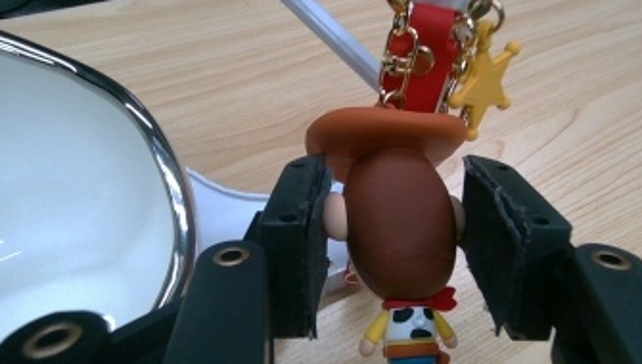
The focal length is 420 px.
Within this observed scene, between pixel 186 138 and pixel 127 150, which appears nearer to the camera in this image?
pixel 127 150

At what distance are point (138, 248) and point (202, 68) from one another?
0.147 m

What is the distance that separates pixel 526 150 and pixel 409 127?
0.172 metres

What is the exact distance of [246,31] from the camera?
0.293 meters

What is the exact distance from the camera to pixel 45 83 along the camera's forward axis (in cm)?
13.1

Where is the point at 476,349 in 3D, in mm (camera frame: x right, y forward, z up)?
(63, 167, -68)

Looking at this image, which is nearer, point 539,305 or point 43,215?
point 539,305

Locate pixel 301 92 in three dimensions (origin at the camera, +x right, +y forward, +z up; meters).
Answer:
(-0.011, 0.256, 0.055)

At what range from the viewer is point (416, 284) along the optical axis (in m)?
0.083

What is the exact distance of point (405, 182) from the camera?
0.298 ft

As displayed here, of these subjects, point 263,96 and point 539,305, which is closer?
point 539,305

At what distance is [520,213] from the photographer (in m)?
0.074

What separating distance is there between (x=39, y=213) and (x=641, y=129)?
0.311 meters

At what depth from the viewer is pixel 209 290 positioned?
63mm

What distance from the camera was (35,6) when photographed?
4.900 feet

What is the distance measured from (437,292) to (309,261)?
0.093 feet

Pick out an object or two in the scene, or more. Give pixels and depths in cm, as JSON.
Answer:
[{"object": "cowboy figure keychain", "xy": [397, 225], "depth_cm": 8.7}]

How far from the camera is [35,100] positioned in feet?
0.446
